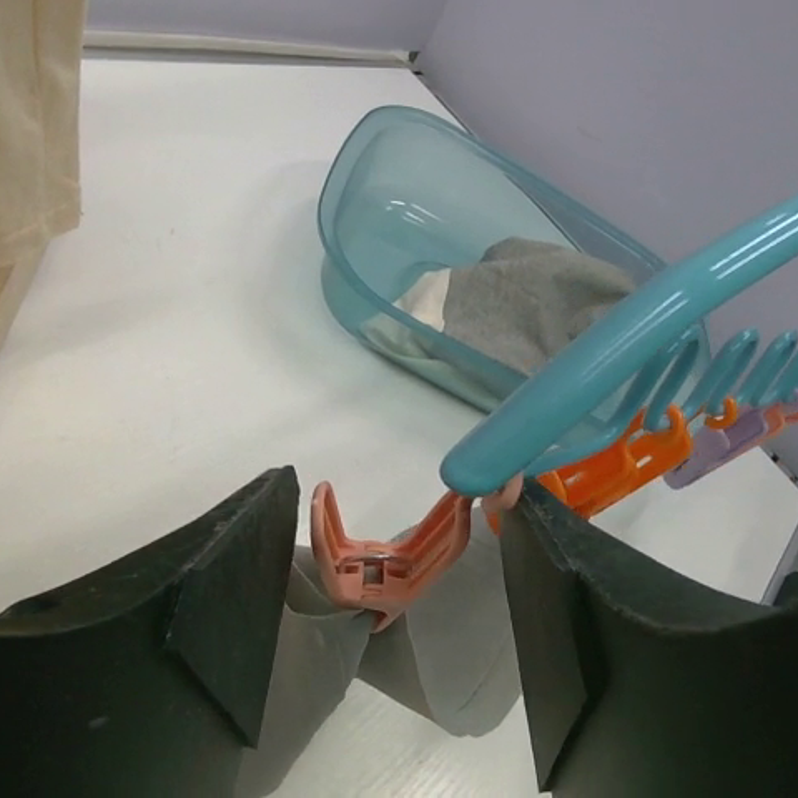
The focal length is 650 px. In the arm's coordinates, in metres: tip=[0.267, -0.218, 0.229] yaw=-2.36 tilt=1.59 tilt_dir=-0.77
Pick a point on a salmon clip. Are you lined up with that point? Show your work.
Salmon clip: pixel (376, 557)
Spot straight below the gripper: (187, 721)
Error right in the picture ≈ 0.000 m
Error up in the picture ≈ -0.016 m (measured in the arm's xy plane; from this camera angle, the point appears above the landing spot)
Picture right, in the arm's axes = (cos(yaw), sin(yaw)) = (cos(-2.36), sin(-2.36)) = (-0.710, -0.704)
Picture up, in the arm's axes = (-sin(yaw), cos(yaw)) = (0.704, -0.710)
Move = error right × picture right + error up × picture up = 0.000 × (-0.710, -0.704) + (-0.016) × (0.704, -0.710) = (-0.011, 0.011) m
Target = tip + move = (0.267, -0.218) + (-0.011, 0.011) = (0.256, -0.207) m
Length of the move = √((-0.011)² + 0.011²) = 0.016 m
Lined up (within 0.02 m)? 0.016 < 0.02, so yes
